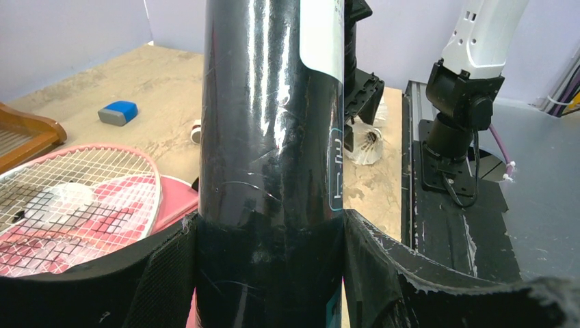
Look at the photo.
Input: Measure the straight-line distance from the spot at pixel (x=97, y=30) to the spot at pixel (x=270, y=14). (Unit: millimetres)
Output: 770 millimetres
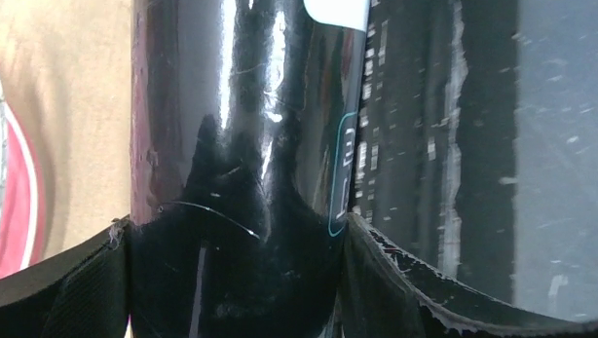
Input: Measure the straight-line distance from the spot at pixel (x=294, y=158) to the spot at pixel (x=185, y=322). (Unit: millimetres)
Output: 50 millimetres
